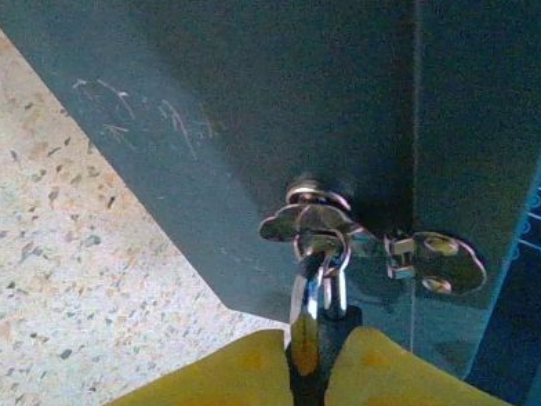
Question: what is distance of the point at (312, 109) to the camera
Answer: Approx. 71 millimeters

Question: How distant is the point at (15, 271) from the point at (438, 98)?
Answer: Approx. 115 millimeters

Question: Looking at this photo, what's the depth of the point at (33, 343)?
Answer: Approx. 151 millimeters

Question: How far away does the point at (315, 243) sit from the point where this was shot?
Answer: Approx. 93 millimeters

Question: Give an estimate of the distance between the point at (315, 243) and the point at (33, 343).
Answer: Approx. 97 millimeters

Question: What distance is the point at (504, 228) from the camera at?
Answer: Approx. 77 millimeters

